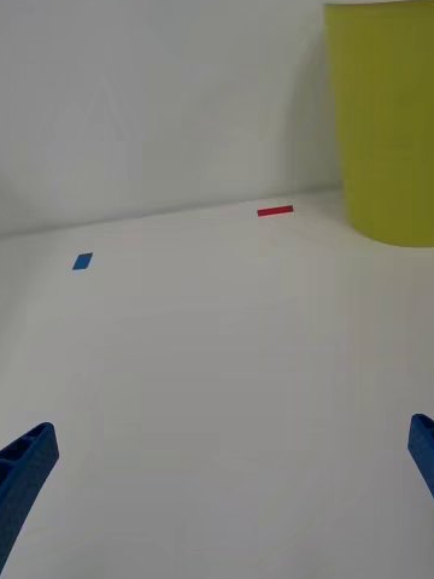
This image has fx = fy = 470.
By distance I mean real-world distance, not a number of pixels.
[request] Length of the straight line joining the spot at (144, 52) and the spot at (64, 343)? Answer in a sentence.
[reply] My estimate is 33.7 centimetres.
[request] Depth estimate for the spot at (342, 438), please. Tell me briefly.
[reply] Roughly 31.2 centimetres.
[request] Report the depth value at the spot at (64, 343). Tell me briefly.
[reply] Roughly 46.5 centimetres from the viewpoint.
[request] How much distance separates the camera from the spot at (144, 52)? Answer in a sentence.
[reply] That's 54.4 centimetres.
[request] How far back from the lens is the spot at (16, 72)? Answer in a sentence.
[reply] That's 56.3 centimetres.
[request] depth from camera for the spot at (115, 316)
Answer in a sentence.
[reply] Its depth is about 48.6 centimetres.
